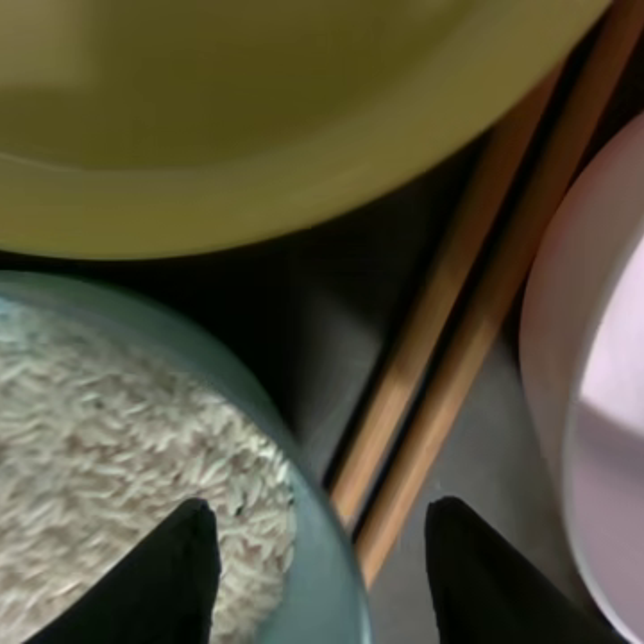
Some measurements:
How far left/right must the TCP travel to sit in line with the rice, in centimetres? The TCP must translate sideways to align with the rice, by 5.9 cm to the left.
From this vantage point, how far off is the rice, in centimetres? The distance between the lens and the rice is 12.3 cm.
